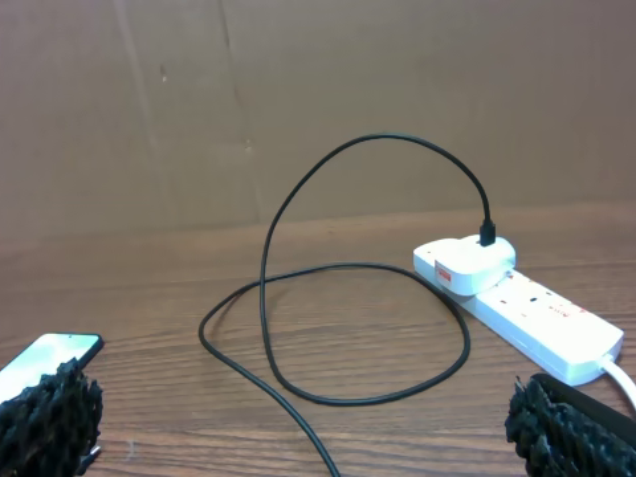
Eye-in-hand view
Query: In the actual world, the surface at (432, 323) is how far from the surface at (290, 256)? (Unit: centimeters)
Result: Around 21.4 cm.
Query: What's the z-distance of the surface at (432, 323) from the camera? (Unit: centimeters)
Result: Around 39.3 cm.
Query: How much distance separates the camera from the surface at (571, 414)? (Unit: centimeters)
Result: Around 7.9 cm.
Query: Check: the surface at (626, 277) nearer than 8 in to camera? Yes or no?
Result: No.
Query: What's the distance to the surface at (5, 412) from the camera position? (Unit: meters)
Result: Around 0.070 m.
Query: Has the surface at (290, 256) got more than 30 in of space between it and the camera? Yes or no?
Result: No.
